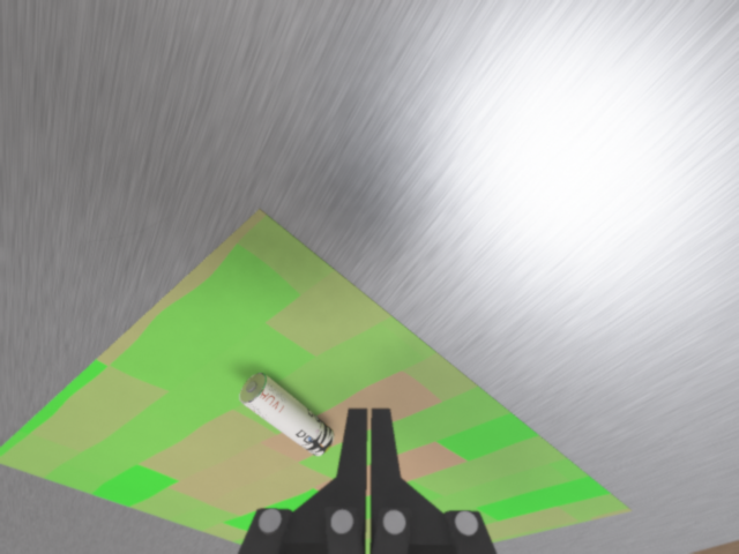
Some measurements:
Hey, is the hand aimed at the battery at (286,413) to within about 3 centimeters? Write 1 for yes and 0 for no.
0
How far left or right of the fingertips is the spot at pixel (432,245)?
1.9 centimeters right.
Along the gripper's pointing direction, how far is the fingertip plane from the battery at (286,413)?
3.5 centimeters.
